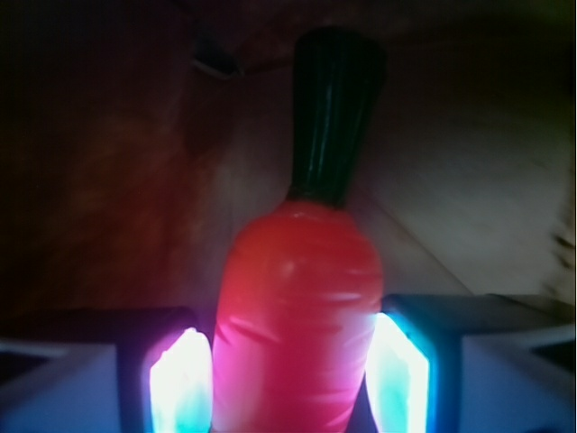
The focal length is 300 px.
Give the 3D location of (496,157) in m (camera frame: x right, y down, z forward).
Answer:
(0.061, -0.017, 0.077)

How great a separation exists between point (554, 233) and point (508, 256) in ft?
0.045

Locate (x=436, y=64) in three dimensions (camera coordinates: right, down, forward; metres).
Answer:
(0.048, -0.046, 0.084)

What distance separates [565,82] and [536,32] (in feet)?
0.053

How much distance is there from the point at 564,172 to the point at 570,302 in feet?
0.112

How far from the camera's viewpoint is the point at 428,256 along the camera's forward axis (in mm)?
82

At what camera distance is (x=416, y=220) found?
8.4 centimetres

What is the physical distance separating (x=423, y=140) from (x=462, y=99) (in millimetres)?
16

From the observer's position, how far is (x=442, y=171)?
0.083 m

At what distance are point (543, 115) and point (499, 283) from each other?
0.155 ft

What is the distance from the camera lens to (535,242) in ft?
0.238

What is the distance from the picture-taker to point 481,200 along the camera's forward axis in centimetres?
7.8

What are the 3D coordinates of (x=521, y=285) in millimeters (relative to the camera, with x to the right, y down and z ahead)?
(65, 17, 73)

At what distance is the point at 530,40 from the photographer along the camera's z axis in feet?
0.240

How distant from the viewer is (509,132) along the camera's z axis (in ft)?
0.251

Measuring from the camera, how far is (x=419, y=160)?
0.085 m

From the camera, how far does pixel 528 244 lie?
7.3 centimetres
